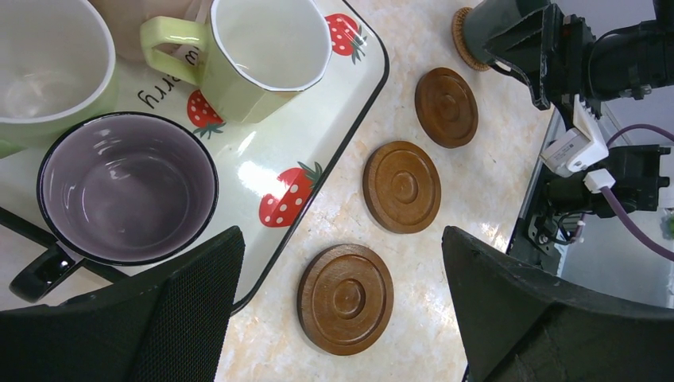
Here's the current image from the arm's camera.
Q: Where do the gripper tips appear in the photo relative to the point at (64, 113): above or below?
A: below
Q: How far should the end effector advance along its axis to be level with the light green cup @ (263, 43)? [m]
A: around 0.193 m
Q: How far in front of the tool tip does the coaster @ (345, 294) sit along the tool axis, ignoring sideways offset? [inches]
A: around 2.5 in
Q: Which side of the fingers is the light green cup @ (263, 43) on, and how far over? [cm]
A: 6.6 cm left
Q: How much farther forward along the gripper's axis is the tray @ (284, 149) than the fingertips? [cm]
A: around 16.9 cm
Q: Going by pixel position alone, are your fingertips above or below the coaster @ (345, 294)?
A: above
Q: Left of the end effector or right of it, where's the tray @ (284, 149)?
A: left
